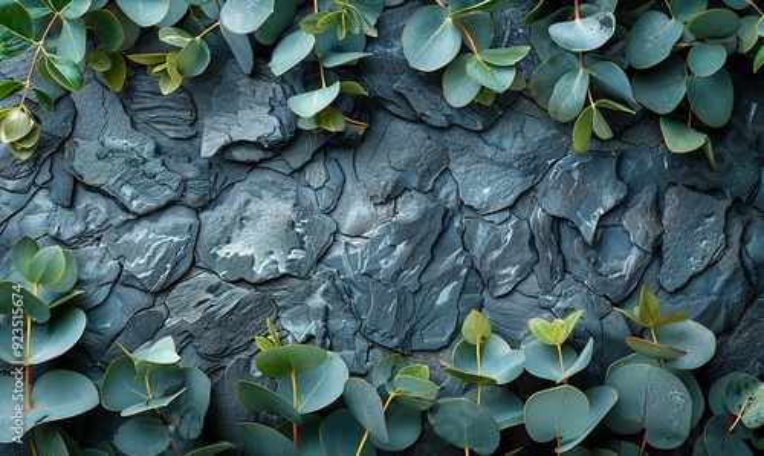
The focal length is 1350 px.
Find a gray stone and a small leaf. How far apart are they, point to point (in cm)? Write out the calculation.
Gray stone: at (263, 230), depth ~ 97.2 cm
Small leaf: at (431, 39), depth ~ 96.8 cm
Difference across the image ~ 18.3 cm
Depth difference = 97.2 - 96.8 = 0.4 cm
Distance = sqrt(difference across the image**2 + depth difference**2) = sqrt(18.3**2 + 0.4**2) = 18.3 cm
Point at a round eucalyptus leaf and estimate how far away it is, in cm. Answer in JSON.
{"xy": [650, 404], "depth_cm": 95.2}
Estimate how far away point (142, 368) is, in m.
0.92
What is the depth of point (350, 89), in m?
0.97
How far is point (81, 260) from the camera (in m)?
0.96
